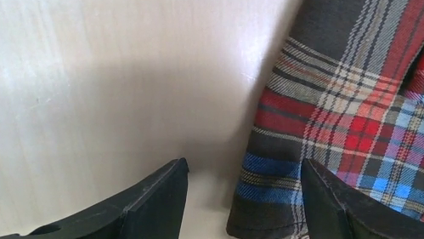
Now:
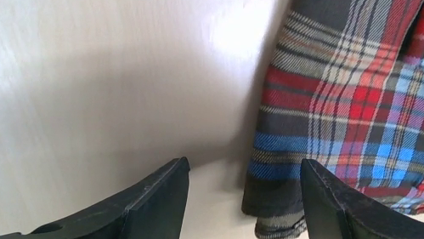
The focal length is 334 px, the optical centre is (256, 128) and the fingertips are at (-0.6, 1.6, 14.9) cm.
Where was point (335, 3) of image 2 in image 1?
[333, 32]
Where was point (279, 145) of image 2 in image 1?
[269, 167]
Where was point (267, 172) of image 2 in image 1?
[253, 194]
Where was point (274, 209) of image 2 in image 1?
[259, 233]
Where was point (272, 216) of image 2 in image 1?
out of view
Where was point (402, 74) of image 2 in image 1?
[403, 108]
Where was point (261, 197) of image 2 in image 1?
[246, 219]
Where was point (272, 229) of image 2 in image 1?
out of view
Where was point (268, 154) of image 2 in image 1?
[256, 176]
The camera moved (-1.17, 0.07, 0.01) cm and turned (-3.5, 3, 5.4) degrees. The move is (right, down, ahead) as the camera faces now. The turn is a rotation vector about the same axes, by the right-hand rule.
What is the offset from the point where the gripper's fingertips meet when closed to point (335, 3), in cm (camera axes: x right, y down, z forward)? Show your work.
In image 1: (333, 32)
Lens distortion: small
Without the rotation = (333, 32) rotated by (3.5, -3, -5.4) degrees = (306, 4)
Parallax in x = 306 - 335 = -29 px
Pixels from centre = 306 - 256 = 50 px
Depth = (focal length * move right - pixels from centre * move ahead) / parallax = (334 * (-1.17) - 50 * 0.01) / (-29) = (-390.78 - 0.5) / (-29) = -391.28 / (-29) = 13.5 cm
Right of the camera = (x - centre x) * depth / focal length = (335 - 256) * 13.5 / 334 = 3.2 cm
Down from the camera = (y - centre y) * depth / focal length = (3 - 128) * 13.5 / 334 = -5.1 cm
From the fingertips = (right, down, depth) - fingertips = (3.2, -5.1, 13.5) - (-0.6, 1.6, 14.9) = (3.8, -6.7, -1.4) cm
Would the fingertips close on that exact spot? no
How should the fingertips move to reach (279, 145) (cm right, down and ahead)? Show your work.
In image 1: (269, 167)
Lens distortion: small
Without the rotation = (269, 167) rotated by (3.5, -3, -5.4) degrees = (254, 146)
Parallax in x = 254 - 279 = -25 px
Pixels from centre = 254 - 256 = -2 px
Depth = (focal length * move right - pixels from centre * move ahead) / parallax = (334 * (-1.17) - (-2) * 0.01) / (-25) = (-390.78 - (-0.02)) / (-25) = -390.76 / (-25) = 15.6 cm
Right of the camera = (x - centre x) * depth / focal length = (279 - 256) * 15.6 / 334 = 1.1 cm
Down from the camera = (y - centre y) * depth / focal length = (145 - 128) * 15.6 / 334 = 0.8 cm
From the fingertips = (right, down, depth) - fingertips = (1.1, 0.8, 15.6) - (-0.6, 1.6, 14.9) = (1.7, -0.8, 0.7) cm
Would the fingertips close on that exact spot? maybe
